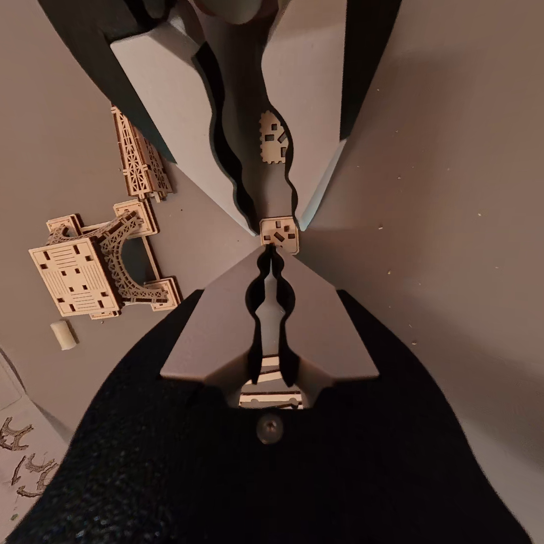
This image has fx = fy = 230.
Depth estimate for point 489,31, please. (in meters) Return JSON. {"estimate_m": 0.111}
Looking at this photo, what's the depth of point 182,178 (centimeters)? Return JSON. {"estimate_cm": 15.2}
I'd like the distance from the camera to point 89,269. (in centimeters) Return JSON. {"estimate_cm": 13.8}
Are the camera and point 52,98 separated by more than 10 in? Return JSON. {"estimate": false}
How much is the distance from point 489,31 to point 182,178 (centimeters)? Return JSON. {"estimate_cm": 17.9}
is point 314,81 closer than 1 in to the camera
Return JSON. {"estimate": false}
